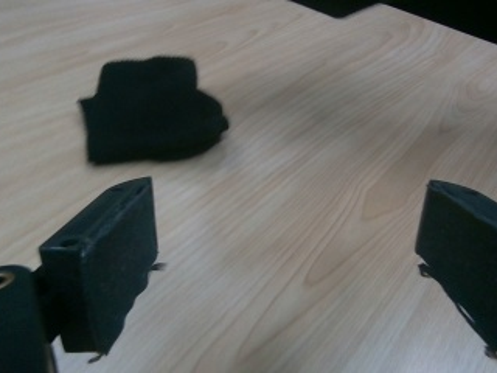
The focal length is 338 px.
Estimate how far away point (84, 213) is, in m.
0.078
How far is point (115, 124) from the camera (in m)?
0.215
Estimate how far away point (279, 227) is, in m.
0.192
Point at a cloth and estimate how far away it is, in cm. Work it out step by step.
Location: (148, 109)
Opposite edges: (84, 117), (219, 102)
Size in pixels = √((219 − 84)² + (117 − 102)²) = 136 px
True size ≈ 9.0 cm
Depth = focal length × true size ÷ size in pixels = 338 × 9.0 ÷ 136 = 22.4 cm
